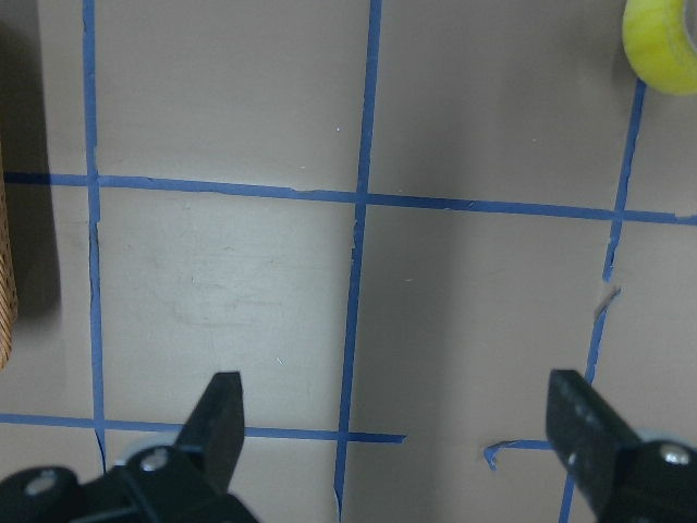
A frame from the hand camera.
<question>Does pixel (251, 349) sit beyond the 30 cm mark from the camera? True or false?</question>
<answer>True</answer>
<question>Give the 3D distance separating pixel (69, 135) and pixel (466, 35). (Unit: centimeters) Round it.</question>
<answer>36 cm</answer>
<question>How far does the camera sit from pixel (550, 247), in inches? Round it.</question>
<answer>It's roughly 19 in from the lens.</answer>
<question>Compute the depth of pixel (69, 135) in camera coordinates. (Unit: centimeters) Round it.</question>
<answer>Roughly 45 cm.</answer>
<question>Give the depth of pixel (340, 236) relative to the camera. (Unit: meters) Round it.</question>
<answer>Depth: 0.47 m.</answer>
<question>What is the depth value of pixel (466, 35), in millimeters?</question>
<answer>About 446 mm.</answer>
